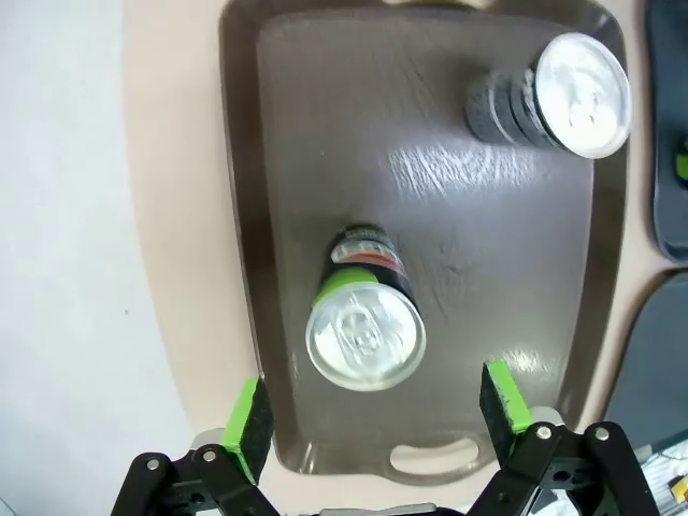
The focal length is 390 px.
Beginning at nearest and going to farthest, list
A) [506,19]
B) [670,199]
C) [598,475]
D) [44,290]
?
1. [598,475]
2. [506,19]
3. [670,199]
4. [44,290]

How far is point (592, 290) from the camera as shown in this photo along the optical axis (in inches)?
11.11

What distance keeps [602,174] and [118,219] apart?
386mm

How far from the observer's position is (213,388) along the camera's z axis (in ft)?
1.068

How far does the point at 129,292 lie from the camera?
0.972 ft

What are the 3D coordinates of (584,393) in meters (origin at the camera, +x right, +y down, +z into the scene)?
(0.222, 0.121, 0.299)

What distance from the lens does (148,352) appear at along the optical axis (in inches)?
12.43

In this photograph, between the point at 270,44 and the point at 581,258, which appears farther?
the point at 581,258

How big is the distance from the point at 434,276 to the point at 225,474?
22.5cm

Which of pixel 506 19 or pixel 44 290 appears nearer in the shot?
pixel 506 19

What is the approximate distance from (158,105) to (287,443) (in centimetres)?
30.0

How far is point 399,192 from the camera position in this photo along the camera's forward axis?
26.4cm

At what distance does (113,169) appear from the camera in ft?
0.858

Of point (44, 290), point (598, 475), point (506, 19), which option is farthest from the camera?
point (44, 290)

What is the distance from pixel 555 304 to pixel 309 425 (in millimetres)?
239

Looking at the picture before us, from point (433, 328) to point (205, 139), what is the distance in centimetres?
22.2

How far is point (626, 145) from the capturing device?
0.232 meters

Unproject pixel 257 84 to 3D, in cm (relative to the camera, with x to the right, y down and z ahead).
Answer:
(-5.8, -12.1, 24.0)

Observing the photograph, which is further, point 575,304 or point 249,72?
point 575,304

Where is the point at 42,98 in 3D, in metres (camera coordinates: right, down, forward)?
(-0.257, -0.141, 0.238)

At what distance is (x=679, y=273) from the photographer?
0.284 meters

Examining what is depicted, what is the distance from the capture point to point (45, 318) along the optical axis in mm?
309

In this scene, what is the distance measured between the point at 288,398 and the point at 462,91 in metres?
0.276
